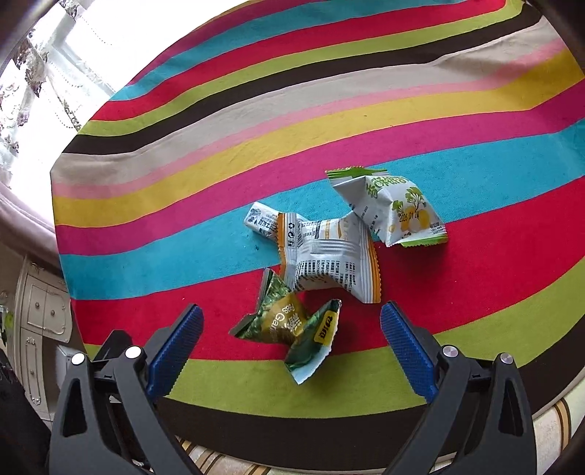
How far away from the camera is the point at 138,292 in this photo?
0.222 m

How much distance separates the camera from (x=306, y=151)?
7.98 inches

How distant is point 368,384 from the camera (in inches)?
4.36

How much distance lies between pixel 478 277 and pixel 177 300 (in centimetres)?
24.8

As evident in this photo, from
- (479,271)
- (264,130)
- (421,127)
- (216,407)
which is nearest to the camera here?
(479,271)

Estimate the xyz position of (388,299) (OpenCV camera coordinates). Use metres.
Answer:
(0.058, 0.035, 0.128)

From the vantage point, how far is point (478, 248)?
0.373 ft

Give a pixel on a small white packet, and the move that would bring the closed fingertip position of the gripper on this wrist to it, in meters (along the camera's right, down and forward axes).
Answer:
(261, 221), offset (-0.025, -0.053, 0.039)

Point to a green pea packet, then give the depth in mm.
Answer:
[289, 329], 110 mm

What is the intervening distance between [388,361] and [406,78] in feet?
0.993

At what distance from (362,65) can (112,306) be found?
484 mm

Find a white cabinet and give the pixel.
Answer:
[40,322]

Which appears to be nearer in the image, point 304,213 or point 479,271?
point 479,271

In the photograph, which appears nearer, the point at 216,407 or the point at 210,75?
the point at 216,407

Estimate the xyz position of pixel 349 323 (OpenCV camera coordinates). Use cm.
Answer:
(3.5, 5.0, 13.1)

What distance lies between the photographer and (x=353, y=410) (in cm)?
10.6

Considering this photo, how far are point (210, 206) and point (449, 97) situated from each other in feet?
0.976

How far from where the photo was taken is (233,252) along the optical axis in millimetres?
187

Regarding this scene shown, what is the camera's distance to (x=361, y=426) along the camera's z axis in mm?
99

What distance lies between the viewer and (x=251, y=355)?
0.477ft

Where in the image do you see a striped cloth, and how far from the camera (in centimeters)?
[219, 154], 24.4 centimeters
